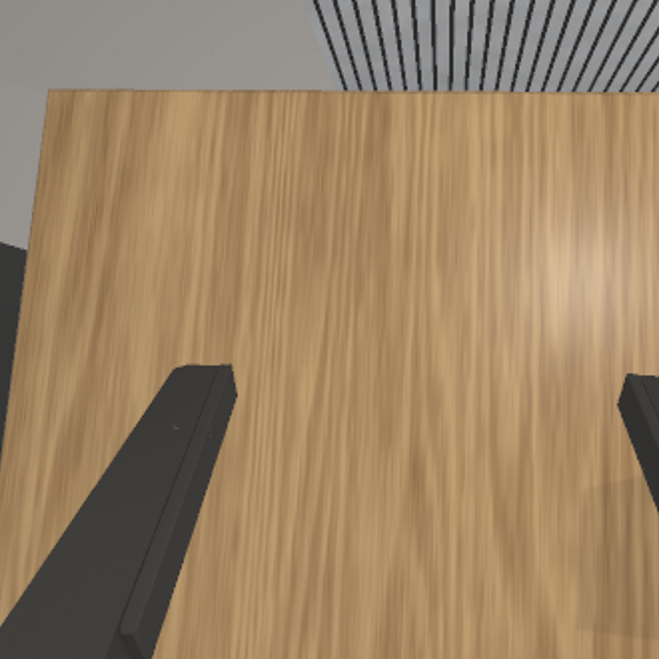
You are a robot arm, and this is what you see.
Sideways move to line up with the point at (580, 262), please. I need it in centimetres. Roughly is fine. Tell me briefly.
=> Something like 5cm to the right.
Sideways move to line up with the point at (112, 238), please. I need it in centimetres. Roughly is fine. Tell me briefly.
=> Something like 11cm to the left.
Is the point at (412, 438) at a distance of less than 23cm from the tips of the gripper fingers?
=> Yep.
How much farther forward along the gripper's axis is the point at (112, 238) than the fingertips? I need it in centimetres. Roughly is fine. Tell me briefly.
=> 11cm in the pointing direction.
